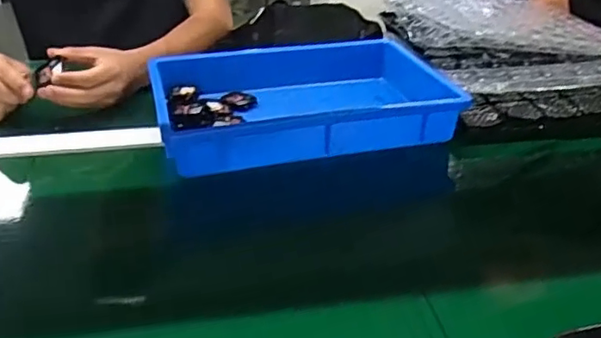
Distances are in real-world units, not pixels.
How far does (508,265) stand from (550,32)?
739mm

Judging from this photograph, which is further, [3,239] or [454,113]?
[3,239]

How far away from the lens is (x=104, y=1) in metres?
0.99

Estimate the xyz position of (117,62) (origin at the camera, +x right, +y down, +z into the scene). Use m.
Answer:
(-0.241, -0.140, 0.743)

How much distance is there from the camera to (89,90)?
72.5 centimetres

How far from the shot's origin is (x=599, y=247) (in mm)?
1274

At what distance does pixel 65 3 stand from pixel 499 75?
705mm

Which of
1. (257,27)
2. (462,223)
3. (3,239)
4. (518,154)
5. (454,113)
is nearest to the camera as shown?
(454,113)

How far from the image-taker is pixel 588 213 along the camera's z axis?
1250mm

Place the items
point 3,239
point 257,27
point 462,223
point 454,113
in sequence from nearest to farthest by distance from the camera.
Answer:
1. point 454,113
2. point 257,27
3. point 3,239
4. point 462,223

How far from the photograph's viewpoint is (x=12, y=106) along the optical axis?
0.71 m

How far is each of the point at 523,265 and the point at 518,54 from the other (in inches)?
26.50

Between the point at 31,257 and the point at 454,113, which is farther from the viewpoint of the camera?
the point at 31,257

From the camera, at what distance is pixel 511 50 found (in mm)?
842

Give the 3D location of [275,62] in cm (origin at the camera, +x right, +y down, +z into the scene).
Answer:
(-3.7, -16.2, 86.1)

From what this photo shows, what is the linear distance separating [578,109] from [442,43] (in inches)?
8.01

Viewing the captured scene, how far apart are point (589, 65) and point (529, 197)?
0.52 metres

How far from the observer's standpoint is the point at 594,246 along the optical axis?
1.27 metres

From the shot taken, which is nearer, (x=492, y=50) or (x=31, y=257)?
(x=492, y=50)

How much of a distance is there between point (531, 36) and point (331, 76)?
292 millimetres

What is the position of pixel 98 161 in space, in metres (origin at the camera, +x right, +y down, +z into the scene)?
(-0.291, -0.011, 0.813)

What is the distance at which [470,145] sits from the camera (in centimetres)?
74.3

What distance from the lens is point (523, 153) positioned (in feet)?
2.54
